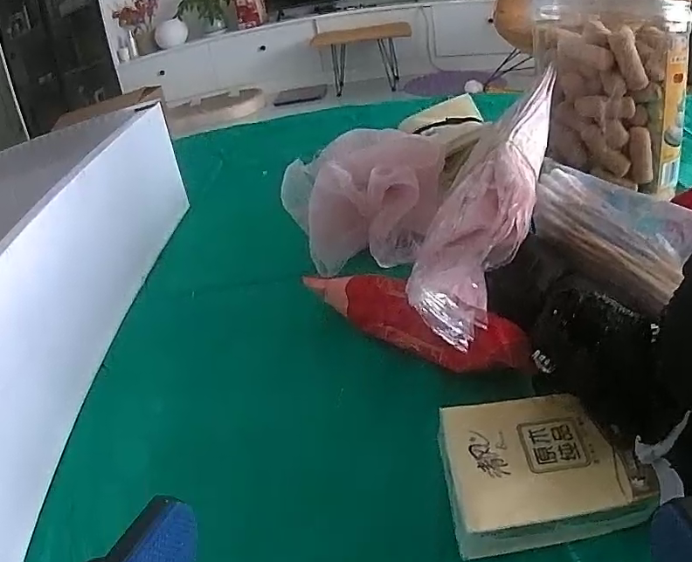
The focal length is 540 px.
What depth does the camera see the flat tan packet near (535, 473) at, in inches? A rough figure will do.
5 inches.
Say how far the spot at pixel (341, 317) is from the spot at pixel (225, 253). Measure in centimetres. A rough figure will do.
Looks like 12 centimetres.
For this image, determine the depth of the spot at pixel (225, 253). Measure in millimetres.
Looks like 363 millimetres.
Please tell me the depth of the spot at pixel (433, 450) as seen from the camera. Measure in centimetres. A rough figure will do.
That's 20 centimetres.
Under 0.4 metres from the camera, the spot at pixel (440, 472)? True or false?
true
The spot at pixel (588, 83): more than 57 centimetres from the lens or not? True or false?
false
